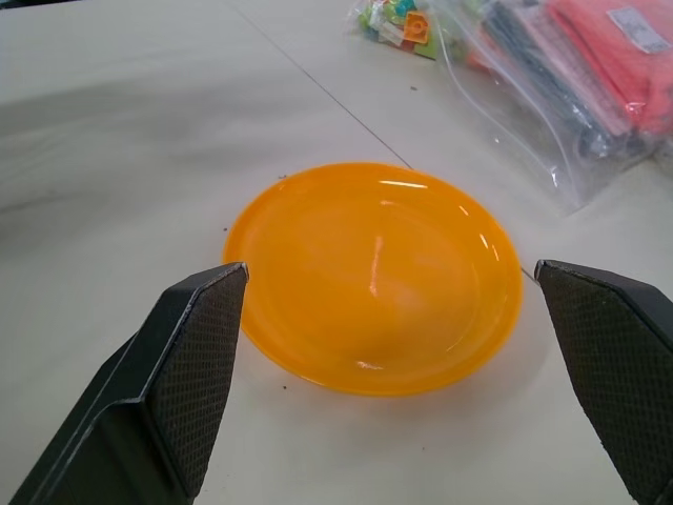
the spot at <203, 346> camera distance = 7.4 cm
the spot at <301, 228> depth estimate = 31.5 cm
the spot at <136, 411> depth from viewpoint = 5.7 cm
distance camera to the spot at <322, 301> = 27.4 cm
